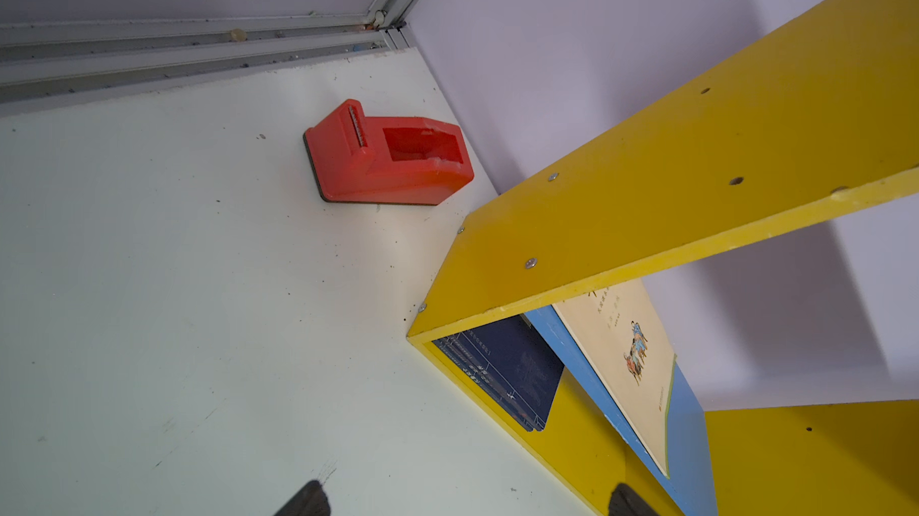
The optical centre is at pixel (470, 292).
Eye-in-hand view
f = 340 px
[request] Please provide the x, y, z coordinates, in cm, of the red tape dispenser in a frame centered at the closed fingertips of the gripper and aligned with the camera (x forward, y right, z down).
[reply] (20.6, -7.8, -16.9)
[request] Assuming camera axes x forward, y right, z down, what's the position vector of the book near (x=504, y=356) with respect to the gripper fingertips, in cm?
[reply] (29.3, 4.2, 0.7)
